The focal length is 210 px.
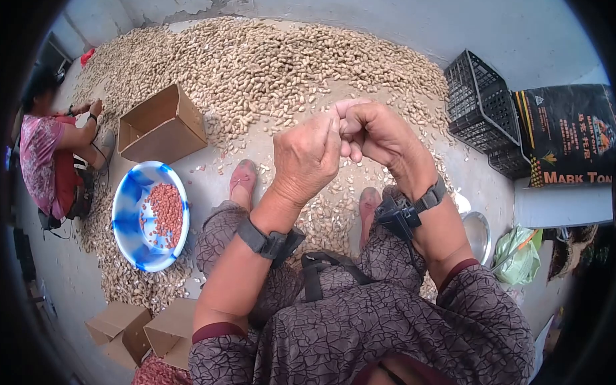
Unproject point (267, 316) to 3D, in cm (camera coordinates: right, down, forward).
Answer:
(-7.1, 21.2, 30.0)

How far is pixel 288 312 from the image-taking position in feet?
0.89

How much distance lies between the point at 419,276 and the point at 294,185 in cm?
30.0

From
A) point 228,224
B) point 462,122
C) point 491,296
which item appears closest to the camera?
point 491,296

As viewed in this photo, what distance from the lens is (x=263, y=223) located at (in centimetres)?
22.3

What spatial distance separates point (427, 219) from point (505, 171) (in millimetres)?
1054

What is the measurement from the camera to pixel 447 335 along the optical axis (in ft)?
0.49

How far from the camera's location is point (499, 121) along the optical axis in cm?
63.2

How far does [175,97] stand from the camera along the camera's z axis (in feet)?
1.43

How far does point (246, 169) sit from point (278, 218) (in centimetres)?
45.6

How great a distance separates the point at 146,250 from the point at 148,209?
0.16 m

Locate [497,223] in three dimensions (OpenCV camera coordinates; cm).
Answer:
(95.4, 15.9, 69.2)

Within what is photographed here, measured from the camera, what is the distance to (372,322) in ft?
0.71

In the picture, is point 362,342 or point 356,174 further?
point 356,174

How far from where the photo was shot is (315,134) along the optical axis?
19.9 cm

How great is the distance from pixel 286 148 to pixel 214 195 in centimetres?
55.7

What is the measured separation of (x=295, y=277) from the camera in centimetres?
38.6

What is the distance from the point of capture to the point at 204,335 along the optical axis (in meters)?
0.18

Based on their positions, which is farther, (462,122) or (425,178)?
(462,122)

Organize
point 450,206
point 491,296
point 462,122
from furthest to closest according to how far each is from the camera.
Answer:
point 462,122, point 450,206, point 491,296

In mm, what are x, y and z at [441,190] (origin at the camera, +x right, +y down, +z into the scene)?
(172, -3, 224)

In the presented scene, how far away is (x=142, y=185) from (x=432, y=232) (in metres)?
0.87
